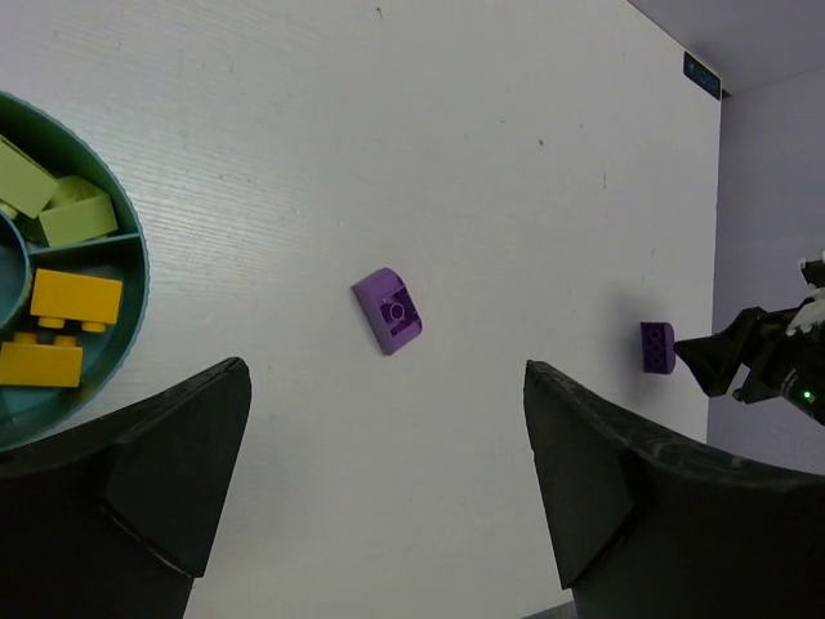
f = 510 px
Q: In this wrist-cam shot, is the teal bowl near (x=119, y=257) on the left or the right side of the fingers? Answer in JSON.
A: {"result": "left"}
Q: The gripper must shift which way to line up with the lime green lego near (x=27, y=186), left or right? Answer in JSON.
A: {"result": "left"}
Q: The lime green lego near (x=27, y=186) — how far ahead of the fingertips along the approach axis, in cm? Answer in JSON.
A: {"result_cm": 9.2}
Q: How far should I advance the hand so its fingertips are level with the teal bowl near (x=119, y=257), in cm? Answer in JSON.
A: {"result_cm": 9.2}
